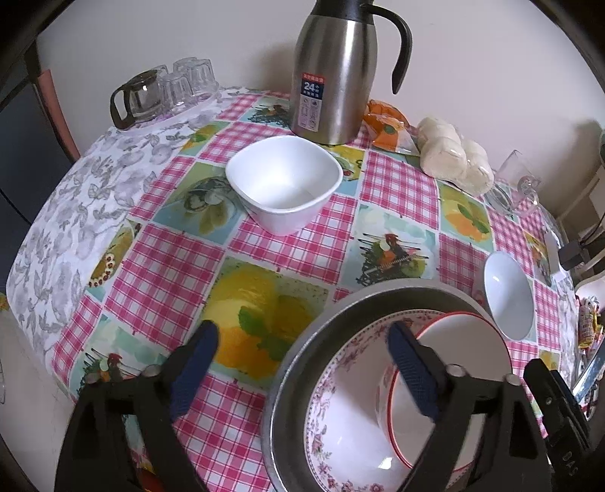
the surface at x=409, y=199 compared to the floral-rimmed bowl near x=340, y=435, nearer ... The floral-rimmed bowl near x=340, y=435
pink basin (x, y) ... Can't see any pink basin
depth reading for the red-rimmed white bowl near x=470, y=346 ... 13.3 cm
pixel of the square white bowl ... x=284, y=185
